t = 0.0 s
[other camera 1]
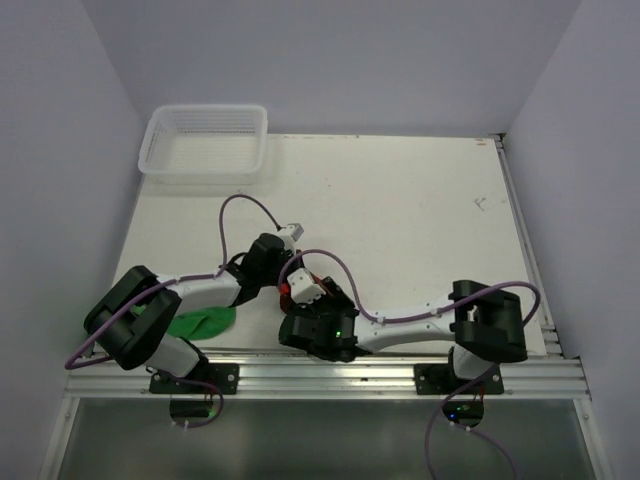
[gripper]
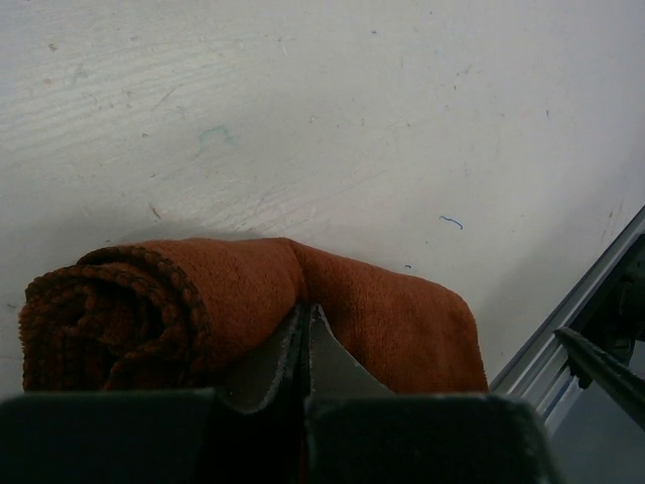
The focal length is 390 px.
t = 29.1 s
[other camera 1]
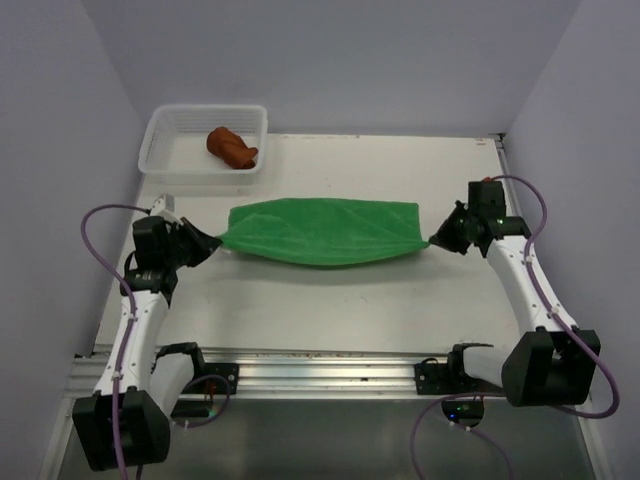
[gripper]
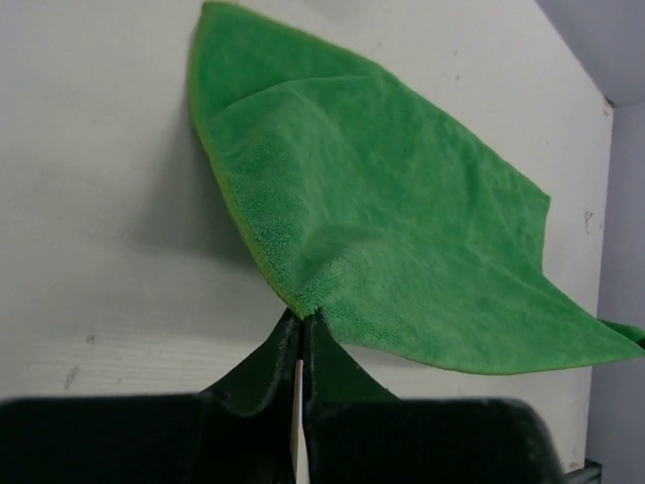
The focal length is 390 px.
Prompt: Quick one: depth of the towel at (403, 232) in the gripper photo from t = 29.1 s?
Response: Measured from the camera, the towel at (403, 232) in the gripper photo from t = 29.1 s is 36.0 centimeters away.

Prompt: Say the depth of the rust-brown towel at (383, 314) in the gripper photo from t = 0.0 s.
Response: In camera coordinates, the rust-brown towel at (383, 314) in the gripper photo from t = 0.0 s has a depth of 14.7 centimeters.

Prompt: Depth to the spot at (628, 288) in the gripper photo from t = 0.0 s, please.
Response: The distance from the camera to the spot at (628, 288) in the gripper photo from t = 0.0 s is 38.5 centimeters.

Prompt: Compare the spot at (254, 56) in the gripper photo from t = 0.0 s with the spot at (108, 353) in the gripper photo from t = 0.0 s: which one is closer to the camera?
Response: Between the spot at (108, 353) in the gripper photo from t = 0.0 s and the spot at (254, 56) in the gripper photo from t = 0.0 s, the nearer to the camera turns out to be the spot at (108, 353) in the gripper photo from t = 0.0 s.

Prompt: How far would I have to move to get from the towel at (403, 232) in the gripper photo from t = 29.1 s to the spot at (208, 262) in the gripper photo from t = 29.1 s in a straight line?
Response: A string stretched from the towel at (403, 232) in the gripper photo from t = 29.1 s to the spot at (208, 262) in the gripper photo from t = 29.1 s would measure 18.0 centimeters.

